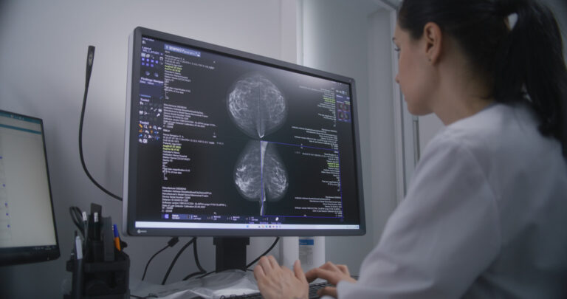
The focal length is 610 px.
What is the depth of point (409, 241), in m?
0.860
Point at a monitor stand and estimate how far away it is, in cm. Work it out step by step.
Pixel: (230, 252)
Edges: (218, 272), (239, 238)
Size in the image = sqrt((239 - 218)^2 + (272 - 238)^2) = 40 px
Physical size ≈ 9.1 cm
Distance from the camera = focal length * physical size / size in the image = 610 * 9.1 / 40 = 138.8 cm
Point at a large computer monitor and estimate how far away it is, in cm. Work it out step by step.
Pixel: (236, 145)
Edges: (128, 111), (360, 180)
Size in the image = sqrt((360 - 128)^2 + (180 - 111)^2) = 242 px
Physical size ≈ 53.8 cm
Distance from the camera = focal length * physical size / size in the image = 610 * 53.8 / 242 = 135.6 cm
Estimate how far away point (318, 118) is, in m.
1.499
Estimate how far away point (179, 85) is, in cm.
128.8
